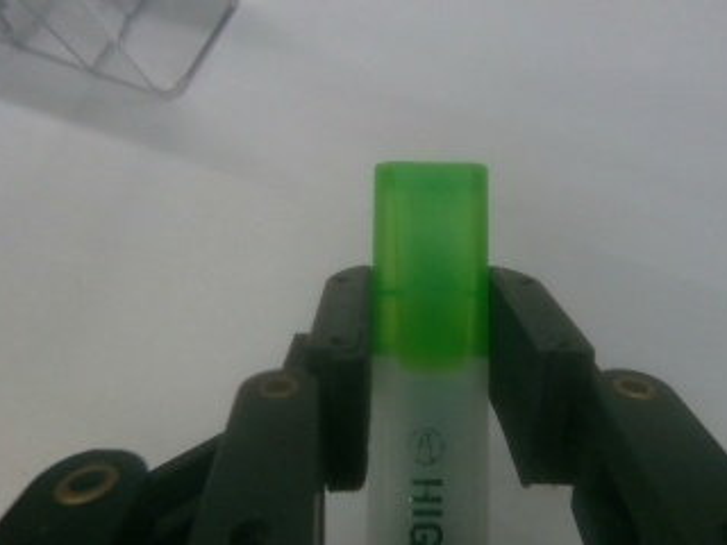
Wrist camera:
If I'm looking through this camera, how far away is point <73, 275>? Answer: 18.9 centimeters
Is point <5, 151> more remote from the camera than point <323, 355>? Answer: Yes
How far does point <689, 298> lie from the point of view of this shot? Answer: 15.4 centimeters
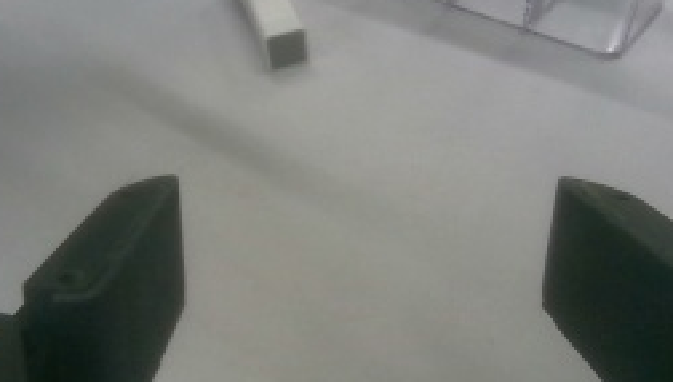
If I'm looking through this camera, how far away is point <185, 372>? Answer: 17.1 centimeters
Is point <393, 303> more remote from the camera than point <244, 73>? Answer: No
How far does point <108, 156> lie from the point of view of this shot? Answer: 23.6 centimeters
